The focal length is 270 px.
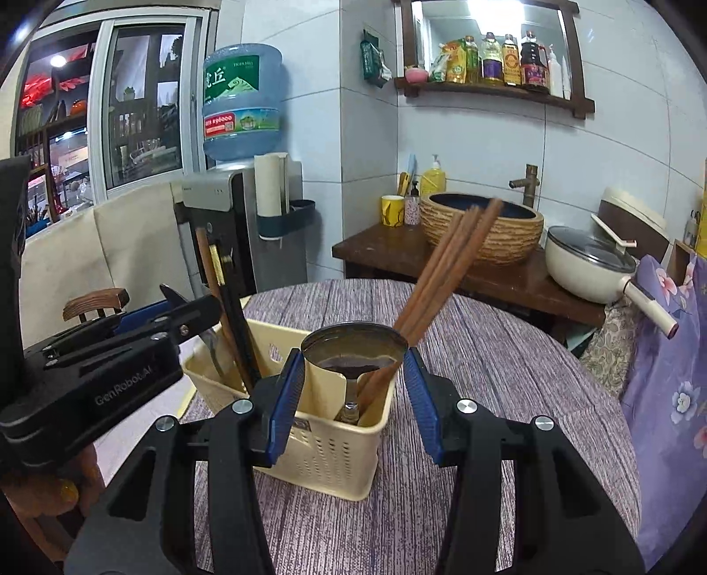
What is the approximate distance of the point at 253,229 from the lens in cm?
72.8

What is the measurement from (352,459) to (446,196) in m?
0.874

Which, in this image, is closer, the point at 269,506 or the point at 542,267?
the point at 269,506

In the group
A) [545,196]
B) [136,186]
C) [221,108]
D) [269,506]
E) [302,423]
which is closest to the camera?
[302,423]

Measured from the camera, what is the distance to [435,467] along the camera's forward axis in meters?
0.228

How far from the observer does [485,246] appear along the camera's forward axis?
60.4 cm

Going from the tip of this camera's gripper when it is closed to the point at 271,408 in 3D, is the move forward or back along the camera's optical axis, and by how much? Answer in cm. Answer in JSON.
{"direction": "back", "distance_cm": 5.1}

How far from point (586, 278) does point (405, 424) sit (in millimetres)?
524

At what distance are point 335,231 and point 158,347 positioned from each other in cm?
81.2

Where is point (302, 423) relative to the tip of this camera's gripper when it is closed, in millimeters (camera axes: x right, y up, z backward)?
(-30, -41, -8)

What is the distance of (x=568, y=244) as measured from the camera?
0.482m

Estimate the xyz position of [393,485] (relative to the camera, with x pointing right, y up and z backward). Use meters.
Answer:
(0.039, -0.199, -0.215)

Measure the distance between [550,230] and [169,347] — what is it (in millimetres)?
771

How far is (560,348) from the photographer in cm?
37.0

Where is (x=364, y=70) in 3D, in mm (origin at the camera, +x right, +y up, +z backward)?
(31, 689, -672)

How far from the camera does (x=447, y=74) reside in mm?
699

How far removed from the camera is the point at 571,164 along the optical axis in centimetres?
66.9

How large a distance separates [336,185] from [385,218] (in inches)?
10.40

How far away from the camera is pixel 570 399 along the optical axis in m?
0.274

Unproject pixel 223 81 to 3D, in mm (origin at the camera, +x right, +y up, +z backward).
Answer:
(-370, 579, -540)

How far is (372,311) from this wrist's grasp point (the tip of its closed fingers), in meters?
0.363

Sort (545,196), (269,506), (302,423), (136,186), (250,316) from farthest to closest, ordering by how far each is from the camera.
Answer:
(545,196), (136,186), (250,316), (269,506), (302,423)

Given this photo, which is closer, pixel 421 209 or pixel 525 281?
pixel 525 281

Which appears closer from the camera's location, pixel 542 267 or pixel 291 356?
pixel 291 356

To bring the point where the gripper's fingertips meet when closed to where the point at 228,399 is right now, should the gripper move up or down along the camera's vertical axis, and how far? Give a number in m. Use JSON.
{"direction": "down", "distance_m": 0.037}

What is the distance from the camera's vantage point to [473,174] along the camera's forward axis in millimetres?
903

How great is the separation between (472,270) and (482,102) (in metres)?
0.670
